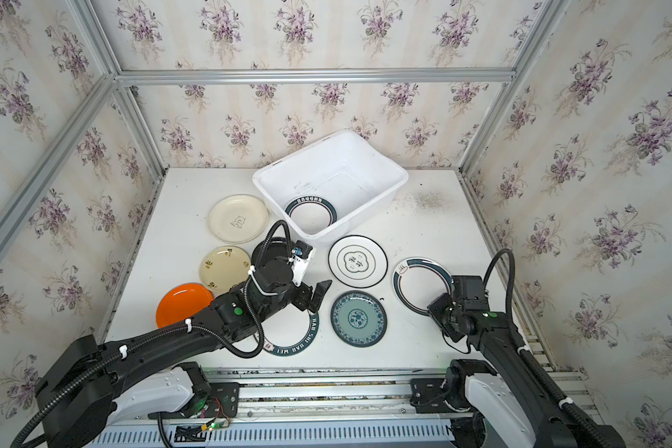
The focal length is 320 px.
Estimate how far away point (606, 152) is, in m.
0.732
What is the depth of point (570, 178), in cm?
82.5
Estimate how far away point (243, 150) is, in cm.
122.2
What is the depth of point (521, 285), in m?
0.992
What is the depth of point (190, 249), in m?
1.002
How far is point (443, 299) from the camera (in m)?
0.794
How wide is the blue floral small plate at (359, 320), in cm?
14.2
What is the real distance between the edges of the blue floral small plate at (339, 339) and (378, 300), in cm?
15.3
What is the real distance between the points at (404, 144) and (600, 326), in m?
0.759
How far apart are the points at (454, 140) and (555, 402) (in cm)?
93.2
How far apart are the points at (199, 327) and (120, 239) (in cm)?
64.0
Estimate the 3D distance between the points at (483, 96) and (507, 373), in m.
0.868
